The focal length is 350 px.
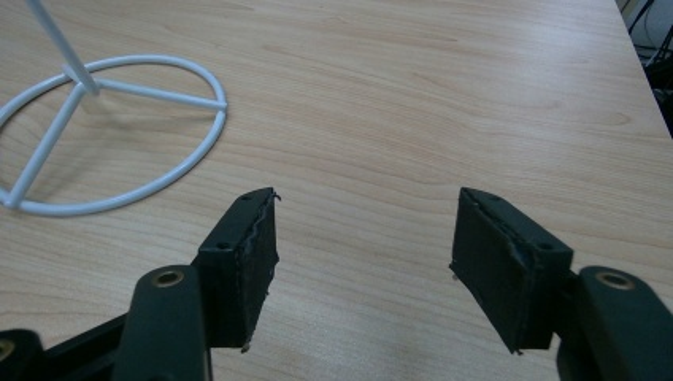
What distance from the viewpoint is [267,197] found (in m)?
0.10

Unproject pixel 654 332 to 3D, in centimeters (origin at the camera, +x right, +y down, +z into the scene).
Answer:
(4.9, 2.2, 5.2)

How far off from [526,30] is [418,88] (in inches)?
5.11

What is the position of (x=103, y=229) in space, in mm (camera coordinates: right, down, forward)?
(-111, 19, 164)

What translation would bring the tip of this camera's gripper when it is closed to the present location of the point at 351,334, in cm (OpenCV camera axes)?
(-0.3, 5.1, 2.4)

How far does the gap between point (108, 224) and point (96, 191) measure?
0.99 inches

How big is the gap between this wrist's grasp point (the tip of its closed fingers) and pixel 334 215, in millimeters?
60

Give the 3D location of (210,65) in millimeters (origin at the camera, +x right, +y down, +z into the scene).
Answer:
(-91, -90, 248)

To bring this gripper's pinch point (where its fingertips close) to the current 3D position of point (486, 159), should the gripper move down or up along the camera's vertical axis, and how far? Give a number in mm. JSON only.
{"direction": "up", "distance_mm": 24}

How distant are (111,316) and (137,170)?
0.08m

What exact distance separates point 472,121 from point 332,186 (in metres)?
0.10

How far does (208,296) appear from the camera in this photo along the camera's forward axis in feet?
0.23

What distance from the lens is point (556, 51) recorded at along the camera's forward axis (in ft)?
0.87

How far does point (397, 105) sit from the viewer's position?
223mm

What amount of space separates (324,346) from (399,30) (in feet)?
0.82

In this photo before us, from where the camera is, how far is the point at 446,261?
0.513 ft

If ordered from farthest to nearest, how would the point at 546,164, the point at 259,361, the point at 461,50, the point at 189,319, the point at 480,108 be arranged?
the point at 461,50
the point at 480,108
the point at 546,164
the point at 259,361
the point at 189,319

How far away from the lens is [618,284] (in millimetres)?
64

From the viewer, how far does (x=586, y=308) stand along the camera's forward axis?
2.39 inches

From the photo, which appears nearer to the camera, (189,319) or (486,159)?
(189,319)

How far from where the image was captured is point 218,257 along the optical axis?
0.225 ft

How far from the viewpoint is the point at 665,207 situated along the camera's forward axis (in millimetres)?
177

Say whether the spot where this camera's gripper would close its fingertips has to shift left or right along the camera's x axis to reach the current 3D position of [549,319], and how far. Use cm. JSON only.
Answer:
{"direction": "right", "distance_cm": 3.6}

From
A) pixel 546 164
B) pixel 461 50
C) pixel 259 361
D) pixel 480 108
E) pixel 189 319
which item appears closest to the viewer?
pixel 189 319

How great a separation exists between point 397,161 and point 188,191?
113 mm

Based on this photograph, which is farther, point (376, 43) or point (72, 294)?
point (376, 43)

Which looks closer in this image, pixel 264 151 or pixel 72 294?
pixel 72 294
